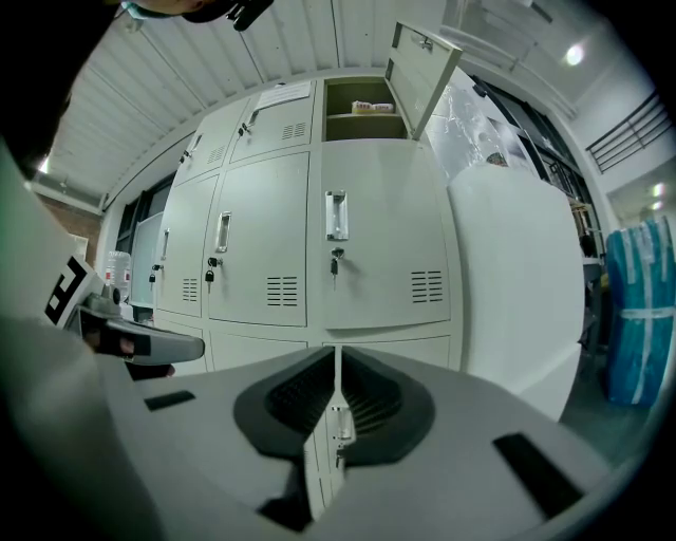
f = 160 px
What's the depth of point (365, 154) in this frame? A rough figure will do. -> Roughly 33 centimeters.
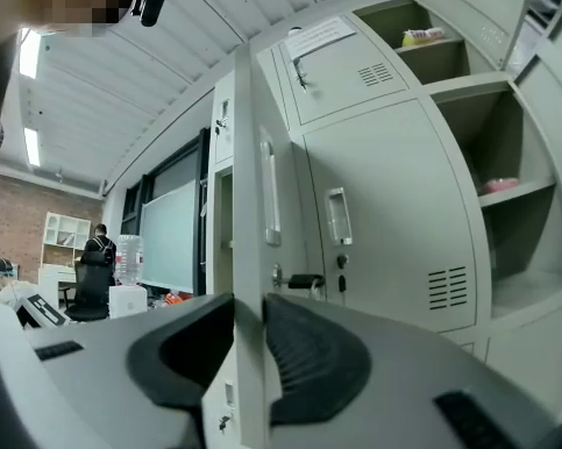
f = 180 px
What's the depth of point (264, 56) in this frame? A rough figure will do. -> Roughly 48 centimeters.
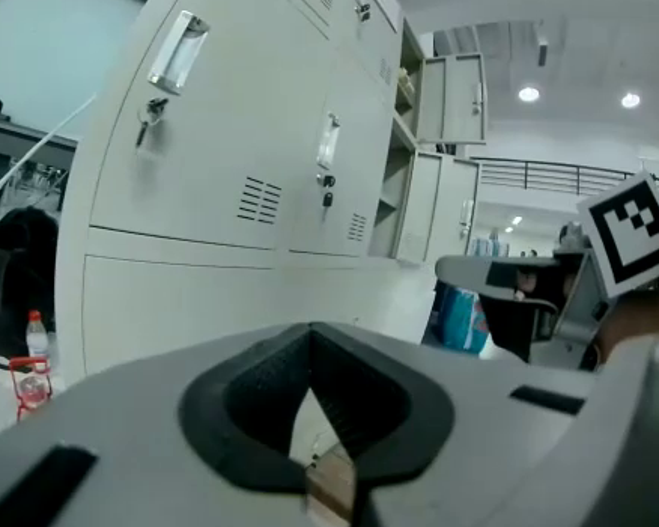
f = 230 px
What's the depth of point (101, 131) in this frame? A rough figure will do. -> Roughly 13 centimeters.
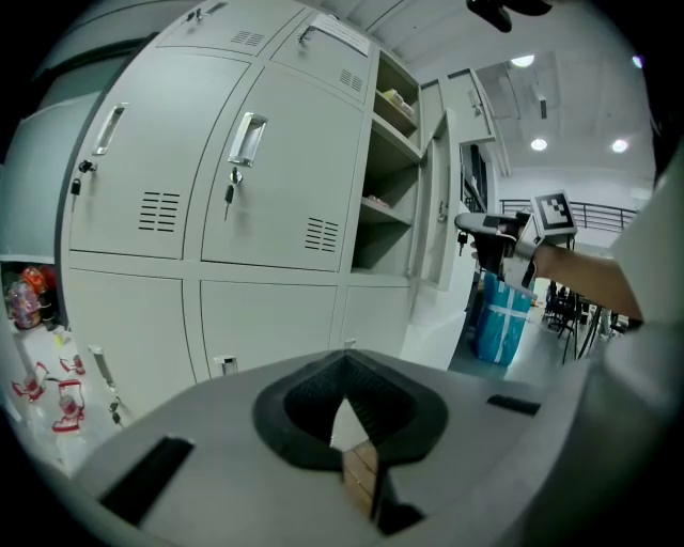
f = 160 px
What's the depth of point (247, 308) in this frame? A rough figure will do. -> Roughly 26 centimeters.
